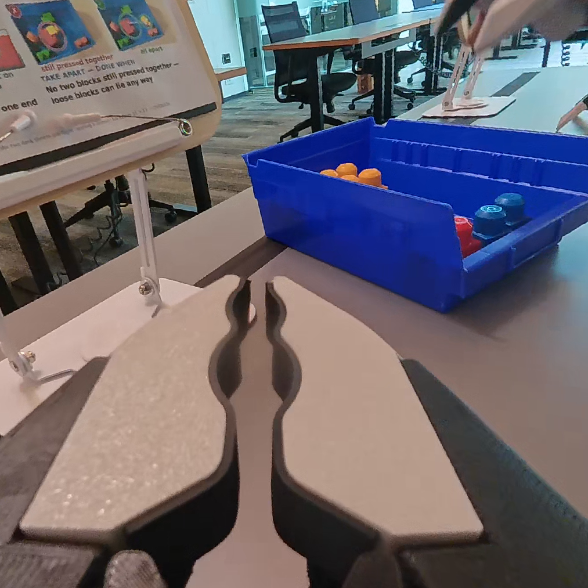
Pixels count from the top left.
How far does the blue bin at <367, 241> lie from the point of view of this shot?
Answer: roughly 0.441 m
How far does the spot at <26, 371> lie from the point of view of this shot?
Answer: roughly 0.357 m
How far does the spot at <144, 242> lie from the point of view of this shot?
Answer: roughly 0.431 m
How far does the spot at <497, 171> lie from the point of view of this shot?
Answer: roughly 0.537 m
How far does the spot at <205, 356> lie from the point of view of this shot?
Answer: roughly 0.093 m
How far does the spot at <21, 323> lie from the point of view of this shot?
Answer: roughly 0.460 m
